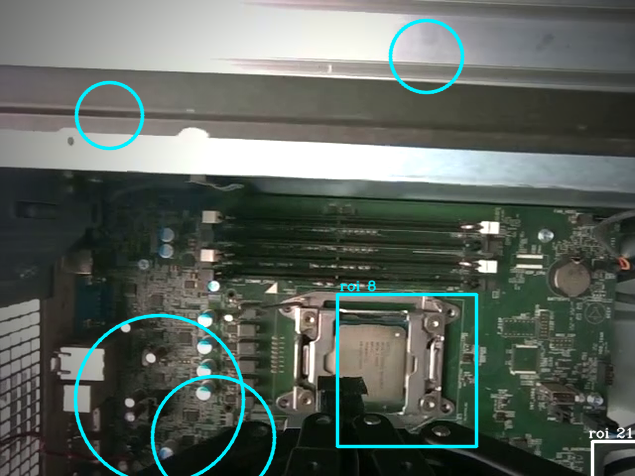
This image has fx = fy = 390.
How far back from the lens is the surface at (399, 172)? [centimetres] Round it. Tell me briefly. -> I'd estimate 8 centimetres.
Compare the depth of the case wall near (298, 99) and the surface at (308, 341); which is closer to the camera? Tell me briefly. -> The case wall near (298, 99) is closer.
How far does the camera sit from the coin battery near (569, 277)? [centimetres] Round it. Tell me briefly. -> About 22 centimetres from the camera.
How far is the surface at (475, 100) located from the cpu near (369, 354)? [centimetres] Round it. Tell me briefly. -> Straight line: 17 centimetres.
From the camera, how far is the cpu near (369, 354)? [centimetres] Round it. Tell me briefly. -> 22 centimetres.
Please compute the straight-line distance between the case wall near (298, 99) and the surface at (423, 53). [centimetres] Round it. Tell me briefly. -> ~21 centimetres
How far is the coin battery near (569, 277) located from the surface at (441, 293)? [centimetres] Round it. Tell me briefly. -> 7 centimetres or so.
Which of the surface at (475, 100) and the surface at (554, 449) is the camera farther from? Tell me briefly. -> The surface at (554, 449), I'd say.
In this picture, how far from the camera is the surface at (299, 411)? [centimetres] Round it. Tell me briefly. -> Looks like 23 centimetres.
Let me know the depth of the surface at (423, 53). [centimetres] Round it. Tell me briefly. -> Looks like 25 centimetres.
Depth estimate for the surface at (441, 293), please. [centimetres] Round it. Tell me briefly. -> I'd estimate 23 centimetres.
